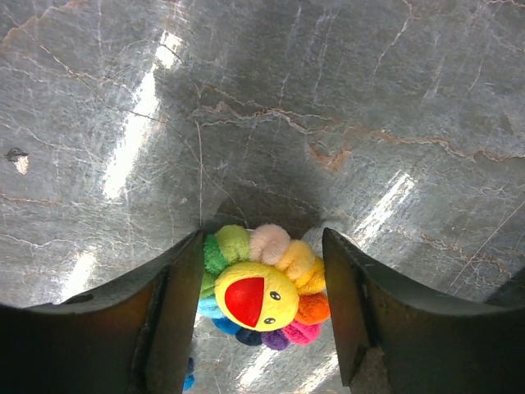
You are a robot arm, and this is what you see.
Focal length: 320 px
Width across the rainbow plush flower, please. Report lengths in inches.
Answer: The rainbow plush flower has a width of 2.1 in.
